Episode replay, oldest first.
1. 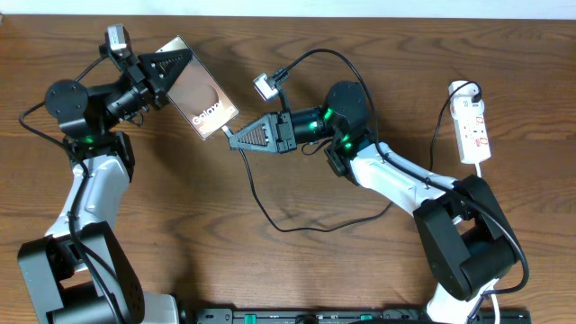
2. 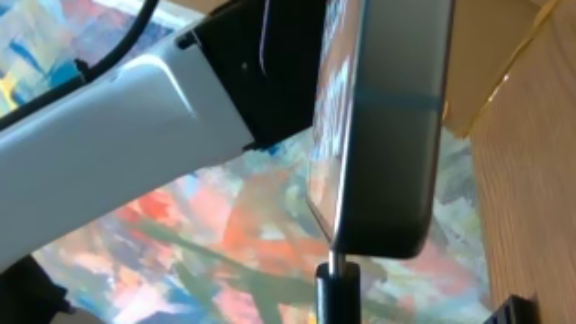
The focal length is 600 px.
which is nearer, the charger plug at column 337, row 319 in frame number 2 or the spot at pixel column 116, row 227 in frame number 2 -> The charger plug at column 337, row 319 in frame number 2
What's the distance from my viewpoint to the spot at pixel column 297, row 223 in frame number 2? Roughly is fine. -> 103 centimetres
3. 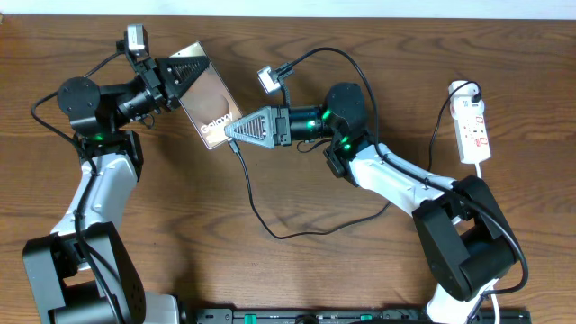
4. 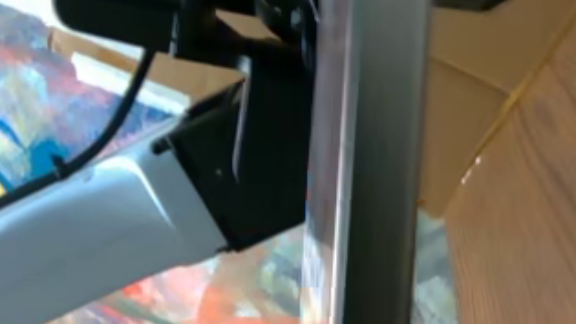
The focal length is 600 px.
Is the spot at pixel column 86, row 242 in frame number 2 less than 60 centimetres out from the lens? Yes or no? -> No
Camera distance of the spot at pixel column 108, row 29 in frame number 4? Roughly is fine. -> 24 centimetres
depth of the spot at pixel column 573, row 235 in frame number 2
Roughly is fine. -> 51 centimetres
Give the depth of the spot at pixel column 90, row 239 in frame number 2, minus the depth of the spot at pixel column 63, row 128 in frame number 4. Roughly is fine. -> 22 centimetres
